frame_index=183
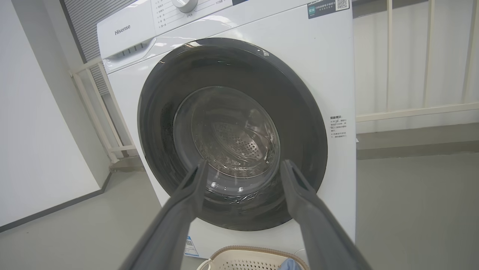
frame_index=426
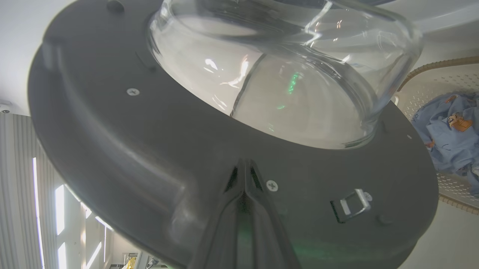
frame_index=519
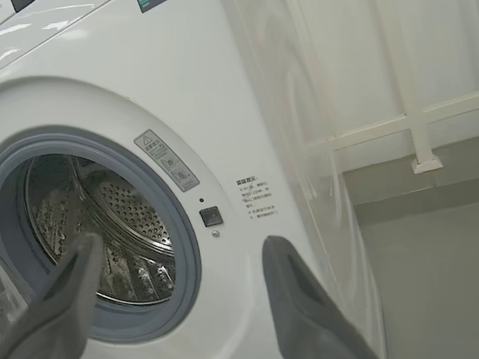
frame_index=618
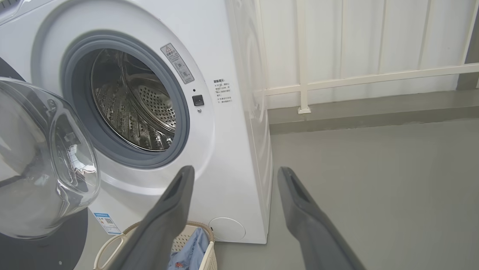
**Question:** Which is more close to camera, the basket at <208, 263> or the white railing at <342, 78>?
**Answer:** the basket

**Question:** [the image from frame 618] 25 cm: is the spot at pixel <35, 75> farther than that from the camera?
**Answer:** yes

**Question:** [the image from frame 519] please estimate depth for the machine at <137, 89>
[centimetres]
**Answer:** 40.6 cm

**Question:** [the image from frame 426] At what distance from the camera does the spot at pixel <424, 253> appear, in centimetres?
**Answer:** 41.1 cm

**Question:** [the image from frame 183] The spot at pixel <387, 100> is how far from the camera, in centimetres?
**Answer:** 109.4 cm

